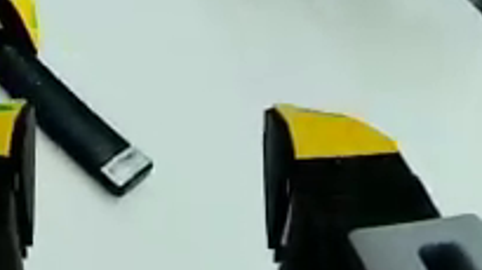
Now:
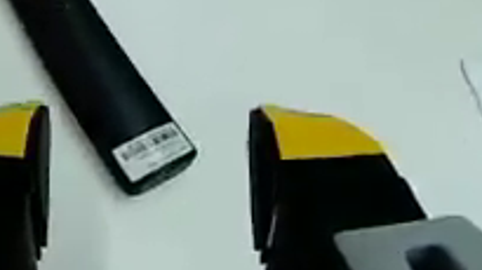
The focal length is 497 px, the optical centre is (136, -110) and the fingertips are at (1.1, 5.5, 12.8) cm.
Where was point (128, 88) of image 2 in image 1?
[96, 131]
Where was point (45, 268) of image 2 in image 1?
[30, 269]
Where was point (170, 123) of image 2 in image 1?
[130, 147]
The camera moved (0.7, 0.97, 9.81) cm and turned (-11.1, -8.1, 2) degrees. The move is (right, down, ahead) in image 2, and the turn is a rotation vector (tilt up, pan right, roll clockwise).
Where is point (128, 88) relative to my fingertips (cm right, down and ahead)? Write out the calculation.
In image 1: (96, 131)
Lens distortion: too large to triangulate
Estimated depth ≈ 20.5 cm
Right of the camera ≈ -0.4 cm
Down from the camera ≈ 8.7 cm
From the fingertips = (right, down, depth) - fingertips = (-0.4, 8.7, 20.5) - (1.1, 5.5, 12.8) = (-1.5, 3.2, 7.7) cm
Between the fingers? no
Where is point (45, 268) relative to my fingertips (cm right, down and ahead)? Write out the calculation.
In image 1: (30, 269)
Lens distortion: too large to triangulate
Estimated depth ≈ 14.5 cm
Right of the camera ≈ -3.4 cm
Down from the camera ≈ 14.4 cm
From the fingertips = (right, down, depth) - fingertips = (-3.4, 14.4, 14.5) - (1.1, 5.5, 12.8) = (-4.5, 8.9, 1.7) cm
Between the fingers? no
